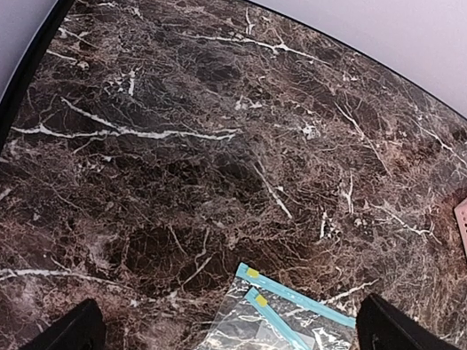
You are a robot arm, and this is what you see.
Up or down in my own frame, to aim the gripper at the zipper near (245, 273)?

Down

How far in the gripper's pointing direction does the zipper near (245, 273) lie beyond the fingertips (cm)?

18.9 centimeters

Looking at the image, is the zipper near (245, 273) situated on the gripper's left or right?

Right

